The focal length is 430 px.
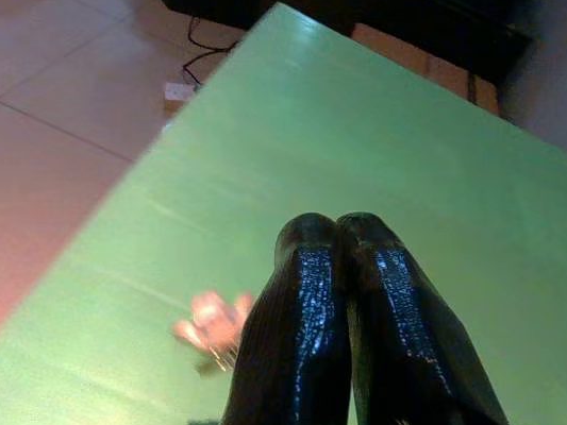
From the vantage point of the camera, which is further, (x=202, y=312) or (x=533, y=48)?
(x=533, y=48)

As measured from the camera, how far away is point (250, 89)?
16.72 inches

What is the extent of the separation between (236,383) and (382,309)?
0.024 m

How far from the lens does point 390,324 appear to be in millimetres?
62

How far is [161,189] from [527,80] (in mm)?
736

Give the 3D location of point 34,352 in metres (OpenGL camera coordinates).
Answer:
(-0.132, -0.074, -0.235)

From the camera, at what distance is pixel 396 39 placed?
33.05 inches

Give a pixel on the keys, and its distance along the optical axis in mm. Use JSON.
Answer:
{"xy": [213, 327], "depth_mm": 257}

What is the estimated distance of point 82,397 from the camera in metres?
0.228

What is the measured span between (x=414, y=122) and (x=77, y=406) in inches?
16.26

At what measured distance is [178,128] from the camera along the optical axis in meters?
0.363

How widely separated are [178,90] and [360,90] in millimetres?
703

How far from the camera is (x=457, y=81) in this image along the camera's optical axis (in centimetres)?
80.8

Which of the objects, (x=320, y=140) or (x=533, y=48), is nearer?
(x=320, y=140)

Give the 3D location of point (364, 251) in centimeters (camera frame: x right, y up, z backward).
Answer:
(1.4, -0.7, -7.6)

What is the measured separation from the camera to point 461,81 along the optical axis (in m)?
0.812

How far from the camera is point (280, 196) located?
0.351 metres

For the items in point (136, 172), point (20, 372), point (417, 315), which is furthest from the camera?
point (136, 172)
